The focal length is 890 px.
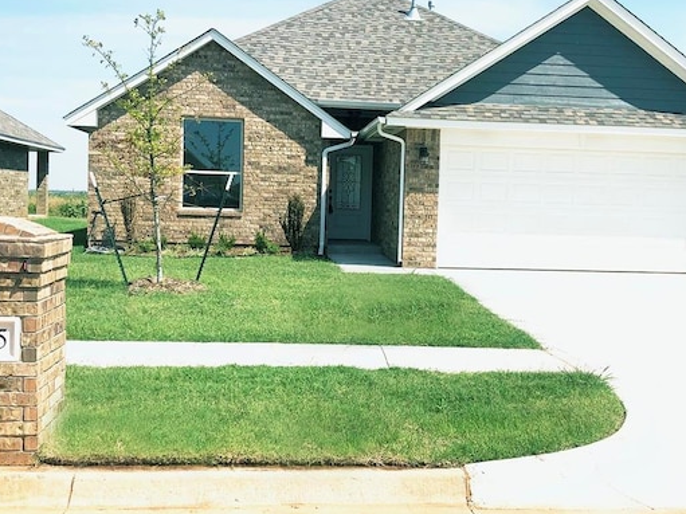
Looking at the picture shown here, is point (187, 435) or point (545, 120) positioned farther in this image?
point (545, 120)

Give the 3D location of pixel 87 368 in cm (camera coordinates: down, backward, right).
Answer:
(99, -794, -226)

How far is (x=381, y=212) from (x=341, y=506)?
16030 mm

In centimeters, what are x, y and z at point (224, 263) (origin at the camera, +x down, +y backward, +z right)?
(13, -1749, -232)

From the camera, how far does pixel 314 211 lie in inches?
785

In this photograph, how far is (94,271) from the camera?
15392 mm

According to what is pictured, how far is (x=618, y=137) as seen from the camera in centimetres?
1726

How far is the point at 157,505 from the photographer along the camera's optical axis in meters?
5.36

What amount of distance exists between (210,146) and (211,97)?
110cm

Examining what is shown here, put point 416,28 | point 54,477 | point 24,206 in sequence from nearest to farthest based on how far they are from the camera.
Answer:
point 54,477 < point 416,28 < point 24,206

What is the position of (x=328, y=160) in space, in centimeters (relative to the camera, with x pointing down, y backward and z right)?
(-233, -2138, -35)

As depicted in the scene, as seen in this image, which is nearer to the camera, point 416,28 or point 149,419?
point 149,419

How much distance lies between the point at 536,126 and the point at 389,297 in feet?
19.5

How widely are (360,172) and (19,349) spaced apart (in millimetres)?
18901

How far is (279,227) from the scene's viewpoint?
19.9m

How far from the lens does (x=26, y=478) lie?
5421mm

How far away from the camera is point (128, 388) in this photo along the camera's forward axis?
7.24 metres

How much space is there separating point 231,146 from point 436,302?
29.7 feet

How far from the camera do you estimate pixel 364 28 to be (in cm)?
2482

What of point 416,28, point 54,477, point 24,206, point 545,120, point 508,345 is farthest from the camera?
point 24,206

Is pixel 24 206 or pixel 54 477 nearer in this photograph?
pixel 54 477

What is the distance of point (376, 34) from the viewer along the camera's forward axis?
966 inches

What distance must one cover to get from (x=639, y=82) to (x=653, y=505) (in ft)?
45.5
